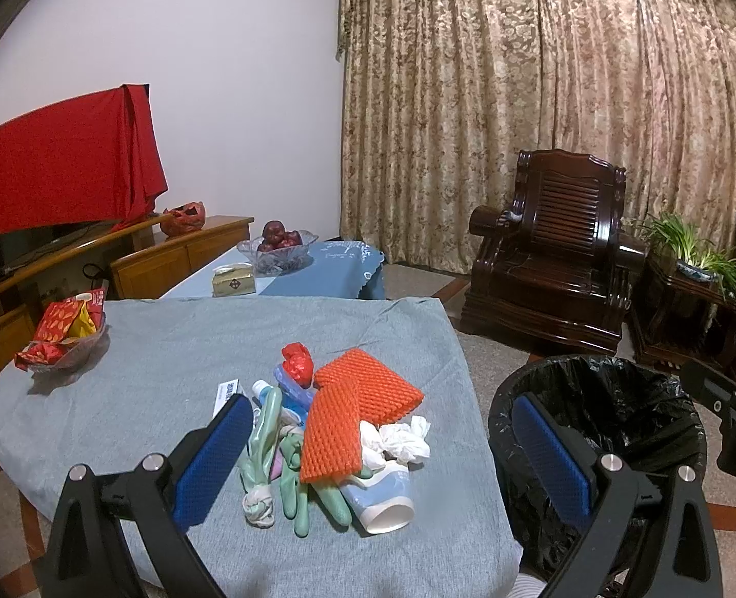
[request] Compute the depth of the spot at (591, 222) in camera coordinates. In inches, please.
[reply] The spot at (591, 222) sits about 56.8in away.
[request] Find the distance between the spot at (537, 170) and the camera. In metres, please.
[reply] I'd say 1.593m.
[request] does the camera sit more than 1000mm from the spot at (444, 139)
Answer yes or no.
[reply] yes
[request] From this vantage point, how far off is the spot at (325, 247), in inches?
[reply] 46.9in or so.
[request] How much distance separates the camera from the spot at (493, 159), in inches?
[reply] Roughly 74.4in from the viewpoint.
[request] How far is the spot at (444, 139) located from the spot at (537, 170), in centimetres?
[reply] Estimated: 75.8cm.
